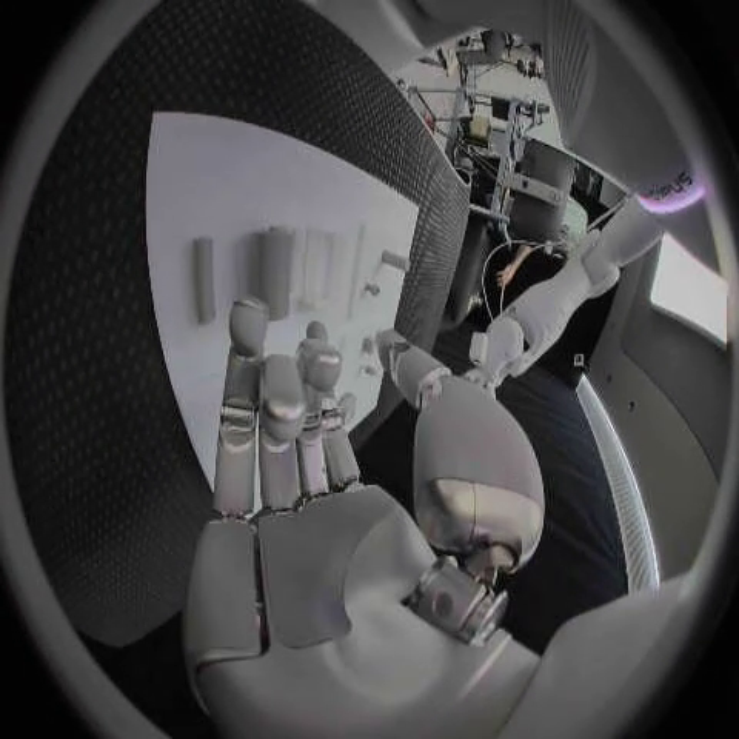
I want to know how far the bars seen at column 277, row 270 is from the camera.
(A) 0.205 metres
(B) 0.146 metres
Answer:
(B) 0.146 metres
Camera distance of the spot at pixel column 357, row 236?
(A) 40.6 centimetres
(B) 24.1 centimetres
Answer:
(B) 24.1 centimetres
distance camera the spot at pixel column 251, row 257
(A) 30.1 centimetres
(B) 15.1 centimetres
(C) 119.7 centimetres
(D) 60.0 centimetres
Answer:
(B) 15.1 centimetres
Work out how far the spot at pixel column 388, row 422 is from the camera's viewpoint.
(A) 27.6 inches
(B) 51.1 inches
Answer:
(A) 27.6 inches
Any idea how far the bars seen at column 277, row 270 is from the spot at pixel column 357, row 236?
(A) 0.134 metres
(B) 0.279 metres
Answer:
(A) 0.134 metres
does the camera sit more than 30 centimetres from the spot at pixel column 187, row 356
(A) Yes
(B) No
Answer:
(B) No
